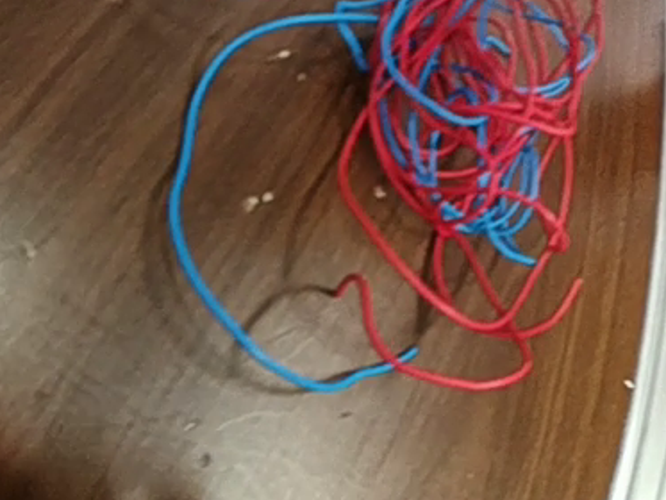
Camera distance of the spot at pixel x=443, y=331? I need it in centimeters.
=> That's 18.0 cm.
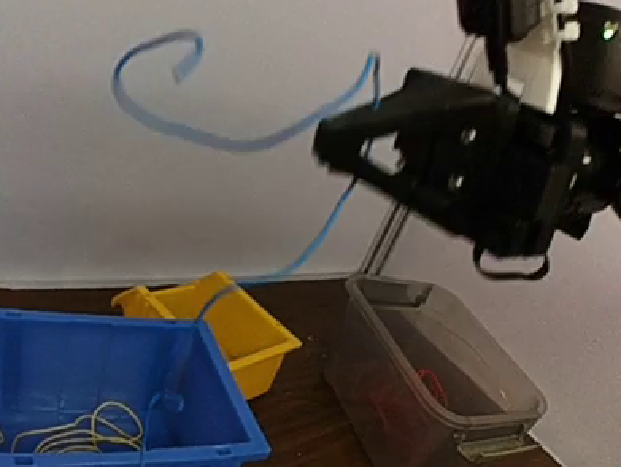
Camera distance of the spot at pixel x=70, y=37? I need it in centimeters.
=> That's 48.9 cm.
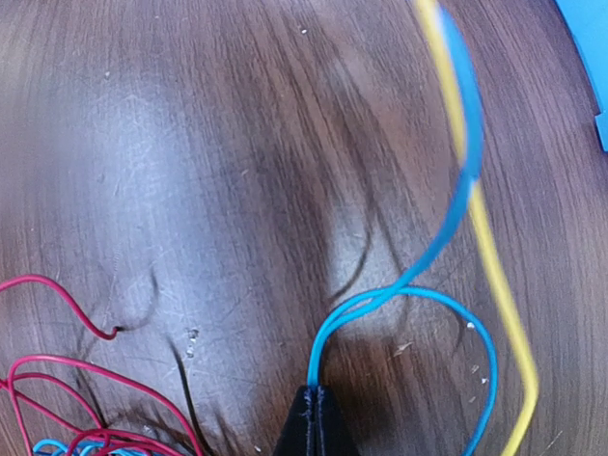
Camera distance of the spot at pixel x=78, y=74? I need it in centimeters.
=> That's 10.5 cm.
